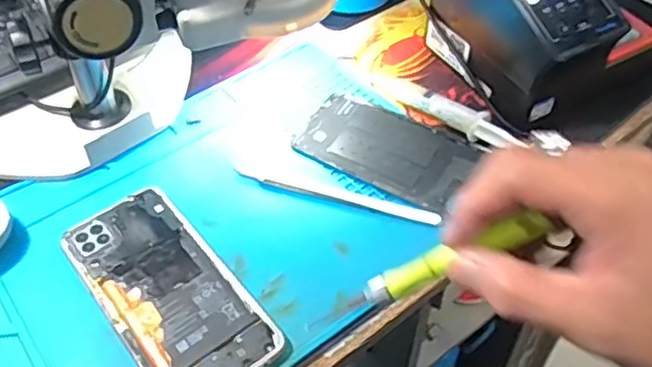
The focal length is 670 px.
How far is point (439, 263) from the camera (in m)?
0.282
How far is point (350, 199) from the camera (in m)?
0.467
